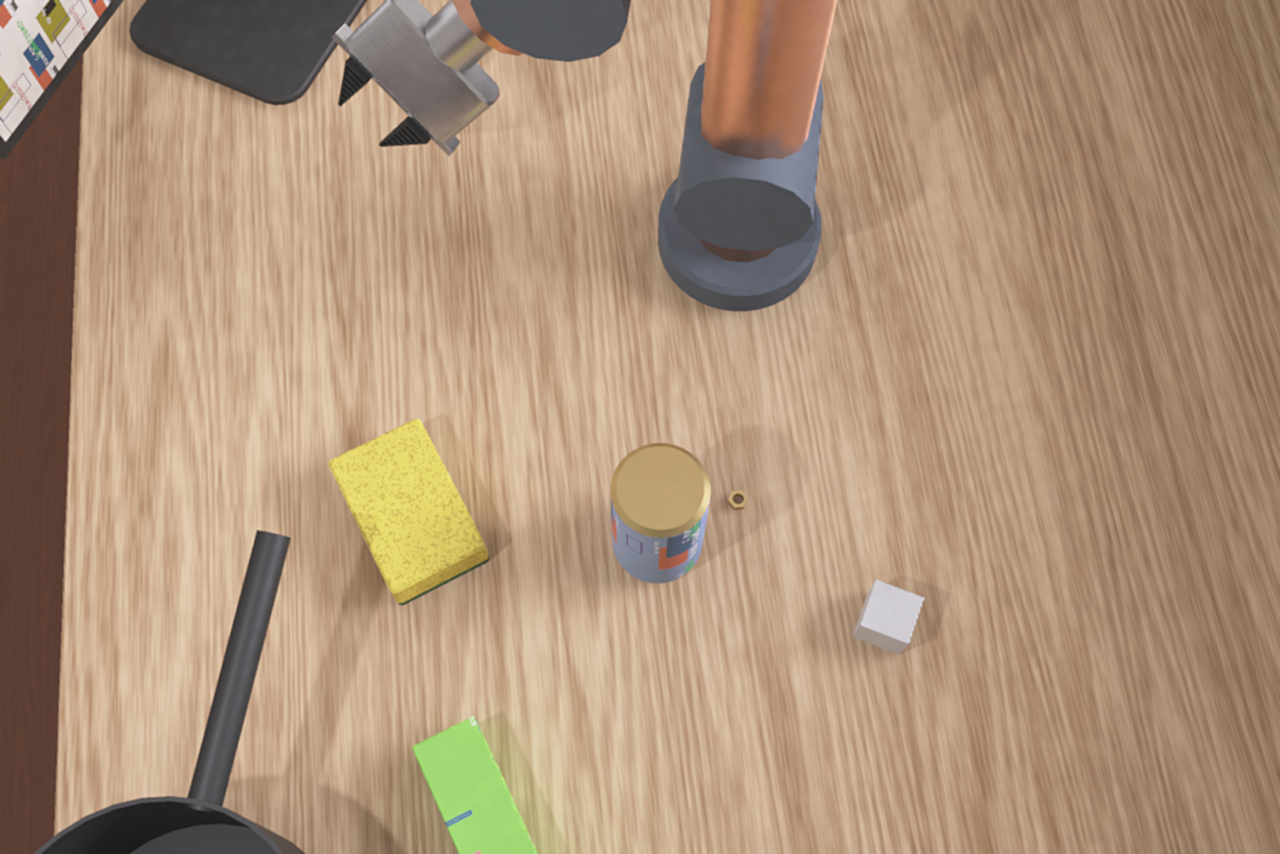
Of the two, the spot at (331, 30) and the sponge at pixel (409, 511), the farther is the spot at (331, 30).
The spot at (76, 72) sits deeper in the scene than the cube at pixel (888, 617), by 992 mm.
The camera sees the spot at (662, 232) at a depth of 1059 mm.
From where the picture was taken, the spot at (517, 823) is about 888 mm away.
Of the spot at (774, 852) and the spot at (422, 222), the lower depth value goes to the spot at (774, 852).
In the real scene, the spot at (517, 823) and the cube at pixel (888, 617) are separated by 289 mm, point to point.
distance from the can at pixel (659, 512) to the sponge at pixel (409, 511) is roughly 199 mm
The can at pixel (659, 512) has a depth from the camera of 880 mm.
